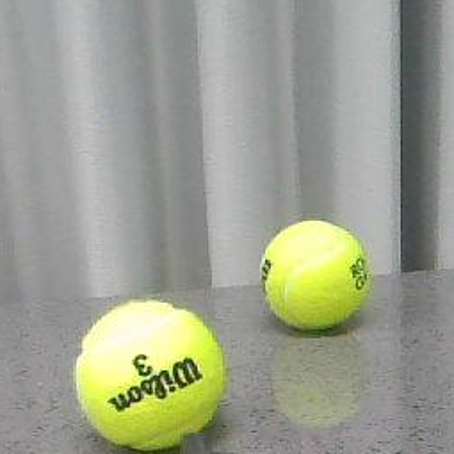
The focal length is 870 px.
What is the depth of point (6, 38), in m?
0.635
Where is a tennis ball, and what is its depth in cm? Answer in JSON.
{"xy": [148, 364], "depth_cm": 37.2}
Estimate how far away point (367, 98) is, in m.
0.639
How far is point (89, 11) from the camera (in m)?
0.606
